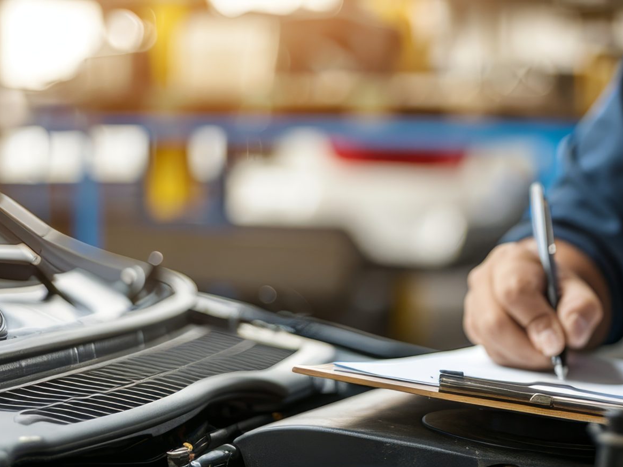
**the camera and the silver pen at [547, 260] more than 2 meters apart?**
nope

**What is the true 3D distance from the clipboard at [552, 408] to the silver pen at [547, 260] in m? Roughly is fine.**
0.22 meters or so.

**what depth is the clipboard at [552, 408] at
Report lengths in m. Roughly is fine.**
0.74 meters.

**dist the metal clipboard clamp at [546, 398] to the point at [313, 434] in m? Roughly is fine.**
About 0.14 meters.

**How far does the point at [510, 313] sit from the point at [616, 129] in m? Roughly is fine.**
Roughly 0.32 meters.

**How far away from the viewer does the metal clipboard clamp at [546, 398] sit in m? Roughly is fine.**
Estimated at 0.74 meters.

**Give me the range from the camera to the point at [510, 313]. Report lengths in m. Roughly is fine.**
I'd say 0.93 meters.

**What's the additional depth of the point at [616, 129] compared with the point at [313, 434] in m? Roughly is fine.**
by 0.42 meters

